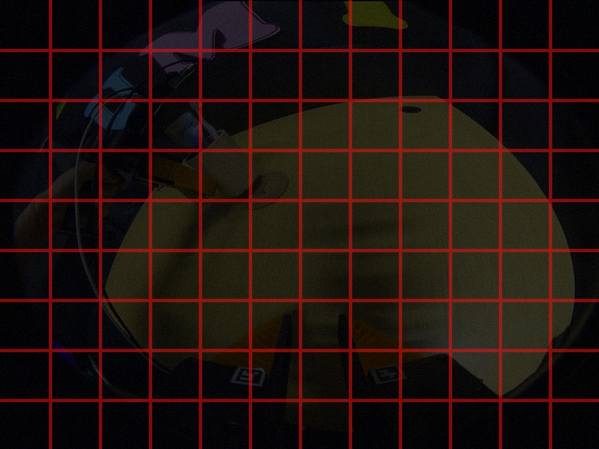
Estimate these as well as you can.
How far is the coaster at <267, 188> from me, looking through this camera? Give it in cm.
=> 32.8 centimeters.
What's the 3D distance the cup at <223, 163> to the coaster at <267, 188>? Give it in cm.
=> 9.0 centimeters.
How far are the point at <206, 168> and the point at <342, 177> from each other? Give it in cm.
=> 20.1 centimeters.
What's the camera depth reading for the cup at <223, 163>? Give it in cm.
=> 27.0 centimeters.
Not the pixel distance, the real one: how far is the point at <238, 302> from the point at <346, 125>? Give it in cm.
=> 42.8 centimeters.
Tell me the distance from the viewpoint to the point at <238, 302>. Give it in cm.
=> 22.1 centimeters.
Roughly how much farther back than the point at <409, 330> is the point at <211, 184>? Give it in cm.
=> 13.4 centimeters.
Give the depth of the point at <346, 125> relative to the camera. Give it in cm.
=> 38.1 centimeters.
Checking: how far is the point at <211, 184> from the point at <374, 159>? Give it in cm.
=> 24.9 centimeters.
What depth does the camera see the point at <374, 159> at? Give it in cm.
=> 28.3 centimeters.
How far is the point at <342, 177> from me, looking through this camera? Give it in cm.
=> 28.4 centimeters.
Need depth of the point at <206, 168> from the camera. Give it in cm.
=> 26.2 centimeters.
